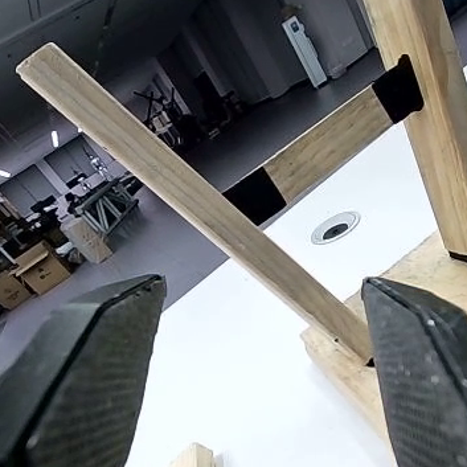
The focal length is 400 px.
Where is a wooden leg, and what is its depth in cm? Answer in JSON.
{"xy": [48, 72], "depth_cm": 16.2}
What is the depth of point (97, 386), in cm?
6.8
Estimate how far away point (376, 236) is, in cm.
37.8
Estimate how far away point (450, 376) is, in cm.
5.9
